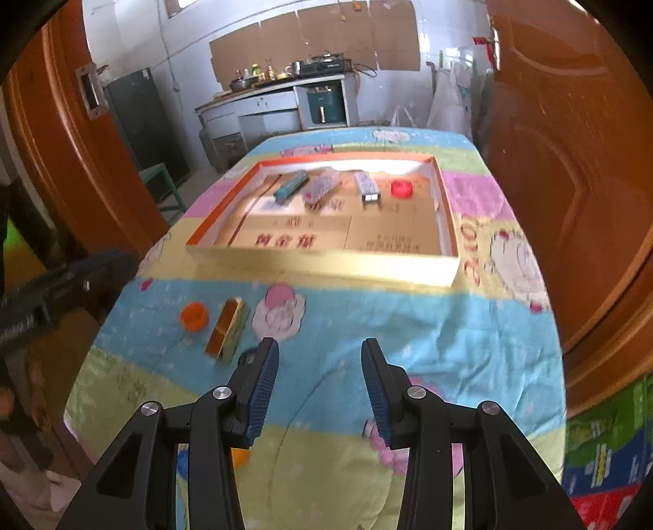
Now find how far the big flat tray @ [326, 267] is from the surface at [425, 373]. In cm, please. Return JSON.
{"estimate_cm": 12.9}
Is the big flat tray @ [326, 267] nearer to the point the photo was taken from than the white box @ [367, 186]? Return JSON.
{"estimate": true}
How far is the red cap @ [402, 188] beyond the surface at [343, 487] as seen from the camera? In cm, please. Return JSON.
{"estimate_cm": 18.4}
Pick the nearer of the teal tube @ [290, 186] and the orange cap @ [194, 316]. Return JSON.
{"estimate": "orange cap"}
